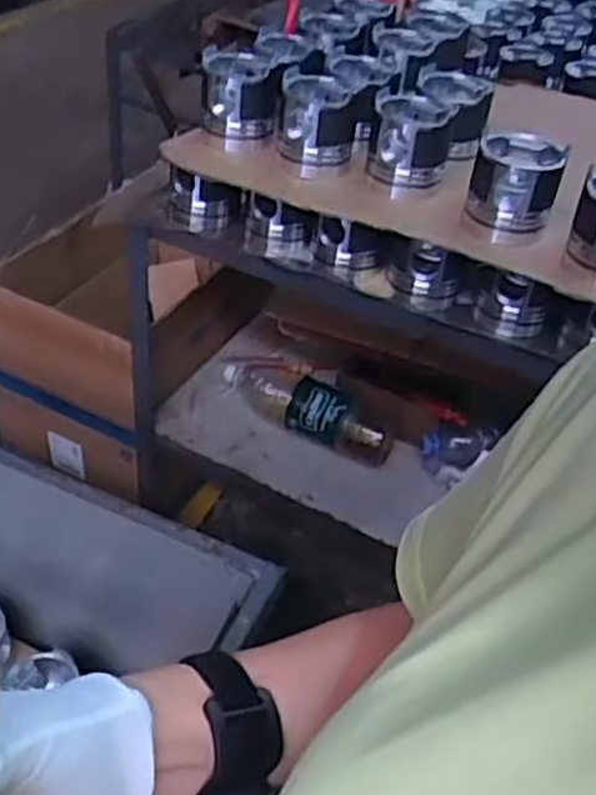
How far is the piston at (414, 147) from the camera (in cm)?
104.9
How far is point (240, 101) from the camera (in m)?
1.055
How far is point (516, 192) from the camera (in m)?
0.942
